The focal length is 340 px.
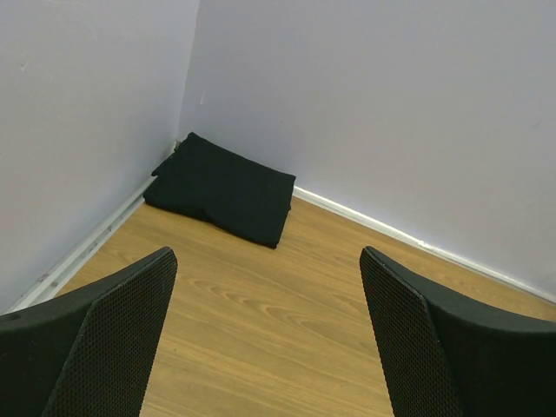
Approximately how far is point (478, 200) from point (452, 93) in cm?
24.2

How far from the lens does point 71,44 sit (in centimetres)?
34.8

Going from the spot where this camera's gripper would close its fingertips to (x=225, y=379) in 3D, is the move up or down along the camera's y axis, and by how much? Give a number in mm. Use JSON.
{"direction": "down", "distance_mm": 183}

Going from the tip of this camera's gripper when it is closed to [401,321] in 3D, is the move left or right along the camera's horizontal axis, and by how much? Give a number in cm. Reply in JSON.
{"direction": "right", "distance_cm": 4.2}

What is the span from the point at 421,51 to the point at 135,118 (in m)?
0.493

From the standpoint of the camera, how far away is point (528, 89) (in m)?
0.579

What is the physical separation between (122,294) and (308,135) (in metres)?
0.644

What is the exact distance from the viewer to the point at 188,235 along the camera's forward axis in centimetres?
55.5

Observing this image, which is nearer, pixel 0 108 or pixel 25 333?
pixel 25 333

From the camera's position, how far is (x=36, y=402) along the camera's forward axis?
0.068 m

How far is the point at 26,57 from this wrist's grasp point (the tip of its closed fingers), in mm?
311

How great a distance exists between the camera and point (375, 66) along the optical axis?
608mm

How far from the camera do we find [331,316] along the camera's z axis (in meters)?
0.532

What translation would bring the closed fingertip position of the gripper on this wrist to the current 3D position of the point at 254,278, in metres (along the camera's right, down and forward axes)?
(-0.036, 0.086, 0.386)

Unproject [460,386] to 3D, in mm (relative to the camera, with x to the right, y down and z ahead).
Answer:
(37, 35, 68)

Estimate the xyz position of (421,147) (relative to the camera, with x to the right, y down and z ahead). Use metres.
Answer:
(0.281, -0.132, 0.674)

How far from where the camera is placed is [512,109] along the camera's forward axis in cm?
60.1

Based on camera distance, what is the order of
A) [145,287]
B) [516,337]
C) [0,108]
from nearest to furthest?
[516,337] < [145,287] < [0,108]

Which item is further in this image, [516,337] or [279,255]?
[279,255]

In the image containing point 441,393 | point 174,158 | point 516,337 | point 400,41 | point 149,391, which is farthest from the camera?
point 174,158

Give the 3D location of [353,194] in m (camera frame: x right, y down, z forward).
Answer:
(0.163, -0.043, 0.765)

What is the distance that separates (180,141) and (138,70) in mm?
275

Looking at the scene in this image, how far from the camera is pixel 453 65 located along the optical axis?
58.2 centimetres

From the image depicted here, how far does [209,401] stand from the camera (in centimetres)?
38.2

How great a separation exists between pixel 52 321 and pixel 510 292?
0.906 m

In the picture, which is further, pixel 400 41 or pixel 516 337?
pixel 400 41

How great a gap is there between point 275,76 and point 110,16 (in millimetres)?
324
